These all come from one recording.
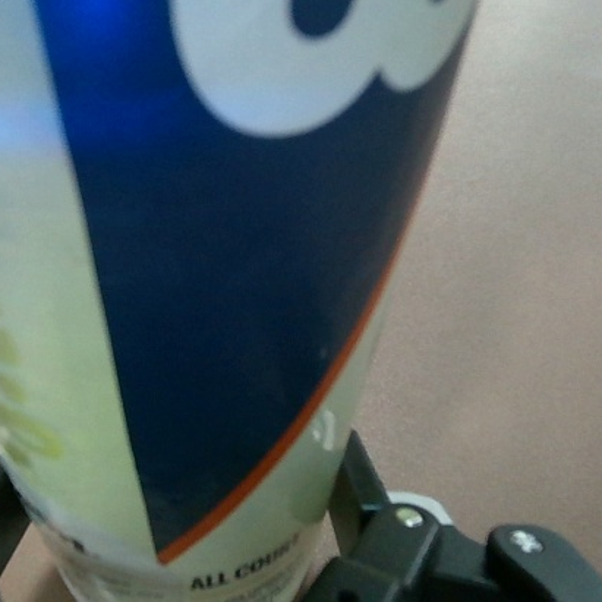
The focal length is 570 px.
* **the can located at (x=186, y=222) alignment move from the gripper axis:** Right: 7 mm and up: 75 mm.
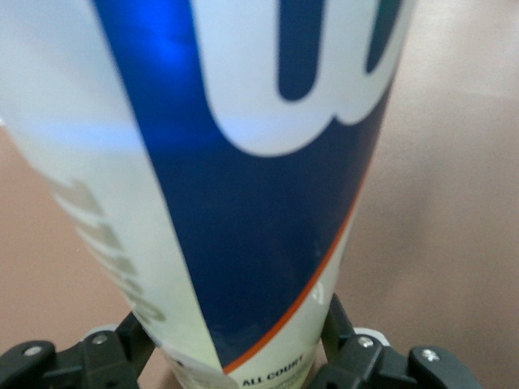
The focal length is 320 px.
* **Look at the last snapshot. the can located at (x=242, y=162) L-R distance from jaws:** Right: 7 mm.
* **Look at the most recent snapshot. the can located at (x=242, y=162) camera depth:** 56 mm.
